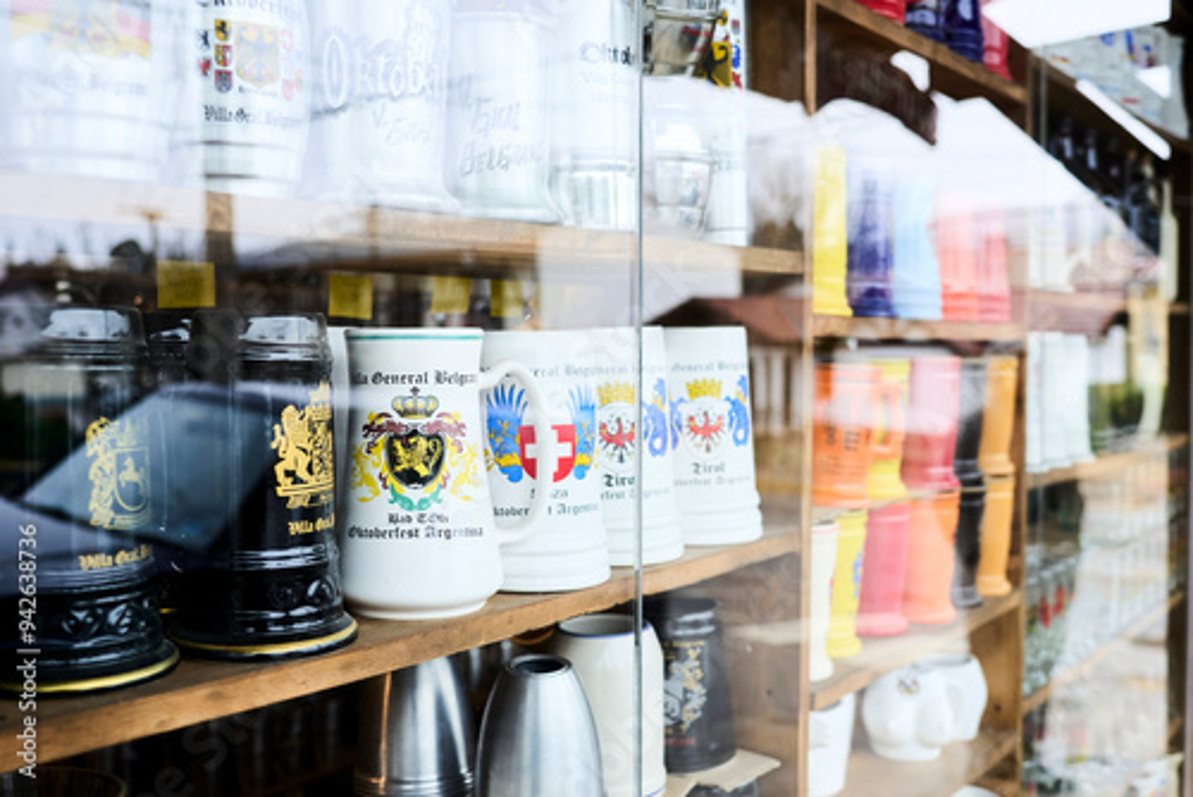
Q: How far does the camera sit from the stein with painted flag near (518, 461)? Reply in plain English.
A: The depth is 1.009 meters.
Q: Camera-to-white ceramic beer mug near (425, 476) range? Reply in plain English.
A: Roughly 0.932 meters from the viewpoint.
Q: From the camera, how far is the spot at pixel (46, 127)? Reply in plain English.
A: Close to 0.801 meters.
